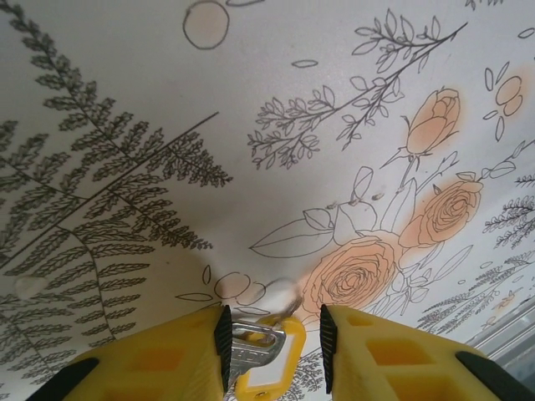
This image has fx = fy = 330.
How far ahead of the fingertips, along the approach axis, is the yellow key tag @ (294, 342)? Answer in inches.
Estimated 0.5 inches.
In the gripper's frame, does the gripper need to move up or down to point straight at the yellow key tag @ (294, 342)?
It's down.
